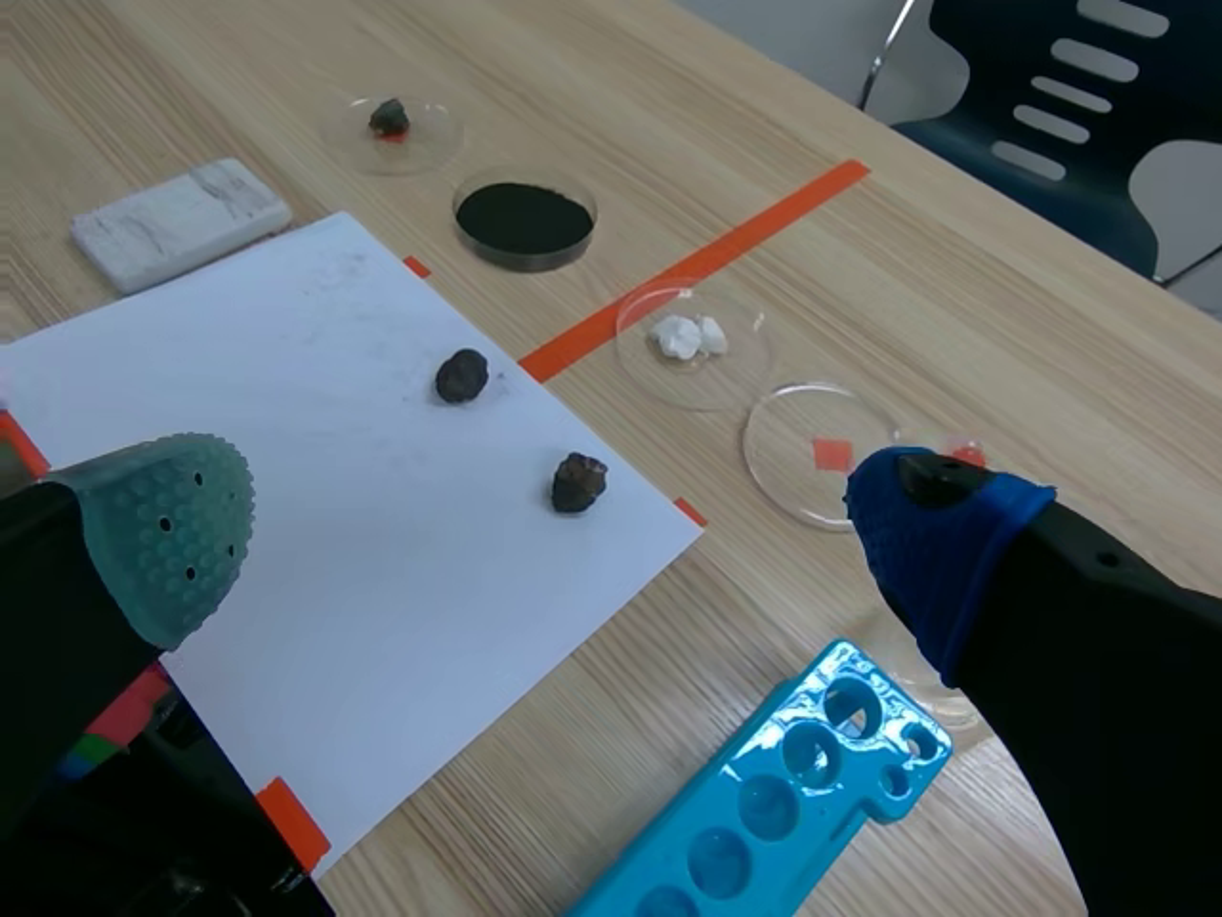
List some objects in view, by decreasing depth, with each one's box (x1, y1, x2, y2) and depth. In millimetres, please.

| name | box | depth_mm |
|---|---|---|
| black chair | [895, 0, 1222, 285] | 1038 |
| clear petri dish | [323, 94, 462, 174] | 506 |
| dark rock | [369, 97, 411, 138] | 491 |
| clear petri dish | [453, 164, 598, 273] | 463 |
| black powder | [456, 183, 594, 256] | 462 |
| white cotton piece | [697, 317, 729, 355] | 417 |
| clear petri dish | [617, 281, 773, 411] | 414 |
| white cotton piece | [651, 315, 703, 361] | 410 |
| clear petri dish | [743, 382, 899, 531] | 397 |
| dark rock | [435, 350, 489, 403] | 374 |
| dark rock | [552, 453, 607, 514] | 343 |
| white paper sheet | [0, 214, 699, 875] | 340 |
| clear petri dish | [859, 609, 981, 734] | 338 |
| blue tube rack | [569, 640, 953, 917] | 236 |

